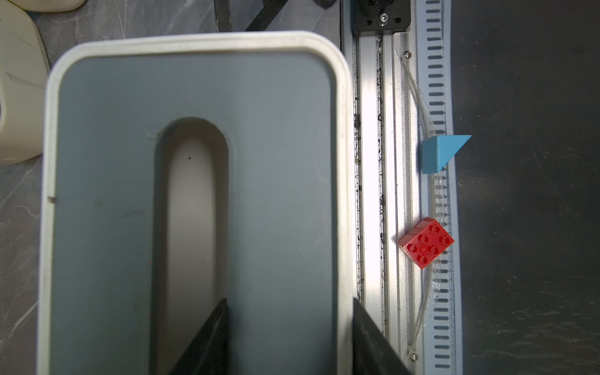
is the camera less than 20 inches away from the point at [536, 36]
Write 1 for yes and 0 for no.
1
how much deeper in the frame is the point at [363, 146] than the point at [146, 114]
8 inches
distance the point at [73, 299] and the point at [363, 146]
11 inches
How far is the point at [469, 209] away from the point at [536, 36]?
8 inches
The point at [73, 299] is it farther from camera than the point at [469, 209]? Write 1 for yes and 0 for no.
0
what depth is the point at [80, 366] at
3 inches
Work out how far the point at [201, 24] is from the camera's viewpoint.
12 inches
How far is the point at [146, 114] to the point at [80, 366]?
4 inches
